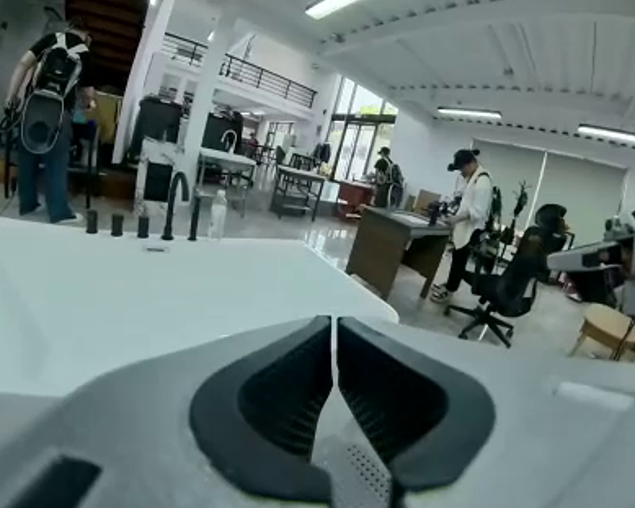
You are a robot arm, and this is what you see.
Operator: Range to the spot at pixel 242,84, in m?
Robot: 3.53 meters
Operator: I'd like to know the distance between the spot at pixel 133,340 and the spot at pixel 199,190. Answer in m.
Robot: 2.83 meters
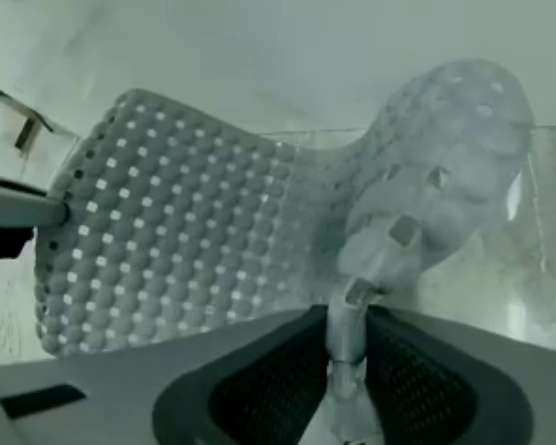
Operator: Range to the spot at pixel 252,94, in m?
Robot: 0.42 meters
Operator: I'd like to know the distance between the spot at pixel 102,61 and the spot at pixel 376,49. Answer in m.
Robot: 0.46 meters
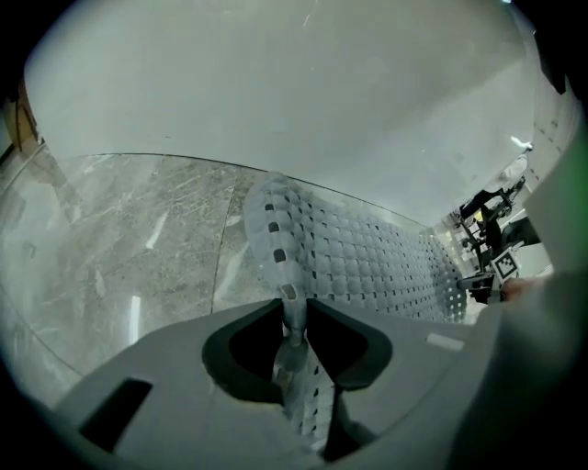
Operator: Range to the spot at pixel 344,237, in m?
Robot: 0.21 meters
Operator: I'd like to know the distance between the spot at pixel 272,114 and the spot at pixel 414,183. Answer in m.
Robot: 0.35 meters
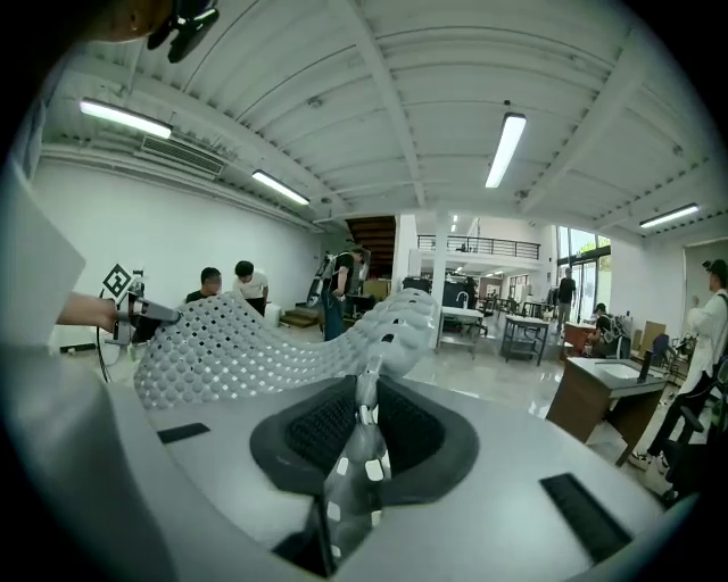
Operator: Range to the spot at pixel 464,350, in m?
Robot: 2.97 meters
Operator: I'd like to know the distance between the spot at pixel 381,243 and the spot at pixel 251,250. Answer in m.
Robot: 3.07 meters
